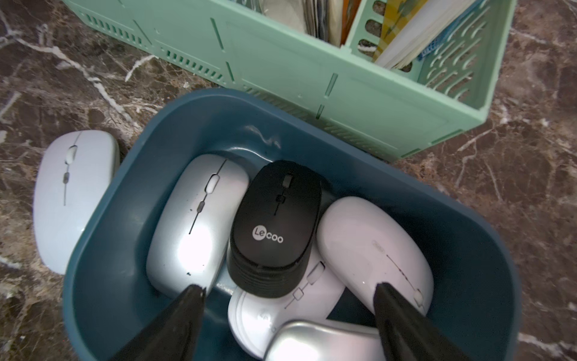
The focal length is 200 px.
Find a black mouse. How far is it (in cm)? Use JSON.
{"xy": [277, 213], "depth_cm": 13.9}
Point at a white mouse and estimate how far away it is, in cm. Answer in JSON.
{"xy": [369, 251], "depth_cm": 14.0}
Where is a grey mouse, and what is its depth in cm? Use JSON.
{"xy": [189, 243], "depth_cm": 15.0}
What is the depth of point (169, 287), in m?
0.155
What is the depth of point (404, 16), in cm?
18.4
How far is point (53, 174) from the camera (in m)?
0.157
